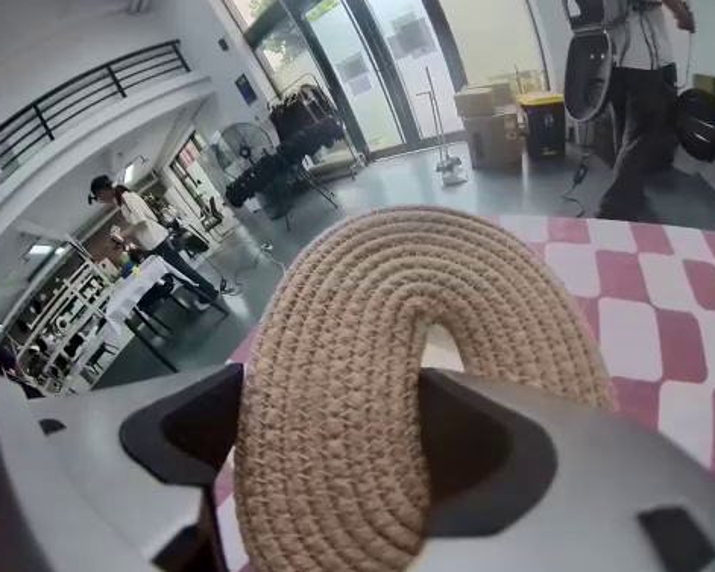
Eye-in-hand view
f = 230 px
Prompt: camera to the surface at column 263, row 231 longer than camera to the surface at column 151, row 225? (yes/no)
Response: Yes.

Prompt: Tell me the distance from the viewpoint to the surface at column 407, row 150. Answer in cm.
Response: 287

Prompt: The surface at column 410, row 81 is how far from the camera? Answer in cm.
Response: 209

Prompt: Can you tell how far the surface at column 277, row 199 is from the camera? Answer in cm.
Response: 327

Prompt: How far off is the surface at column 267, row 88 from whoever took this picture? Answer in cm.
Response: 256

